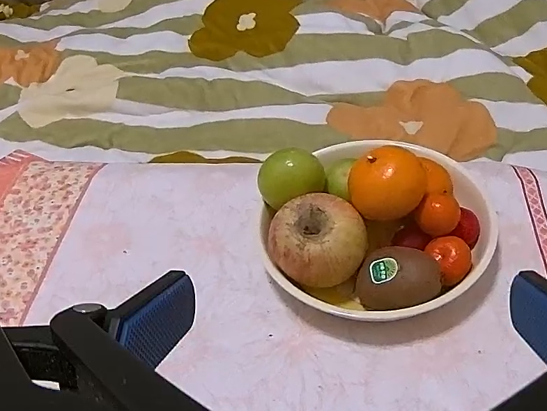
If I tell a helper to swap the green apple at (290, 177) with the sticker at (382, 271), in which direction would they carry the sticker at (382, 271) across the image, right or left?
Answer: Left.
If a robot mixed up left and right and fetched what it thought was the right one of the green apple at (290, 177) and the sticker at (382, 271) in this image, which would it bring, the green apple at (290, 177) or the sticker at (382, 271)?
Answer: The green apple.
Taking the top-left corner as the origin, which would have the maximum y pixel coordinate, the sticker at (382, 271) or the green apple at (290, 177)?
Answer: The sticker.
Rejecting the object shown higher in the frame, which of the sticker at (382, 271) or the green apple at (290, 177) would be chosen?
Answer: The sticker.
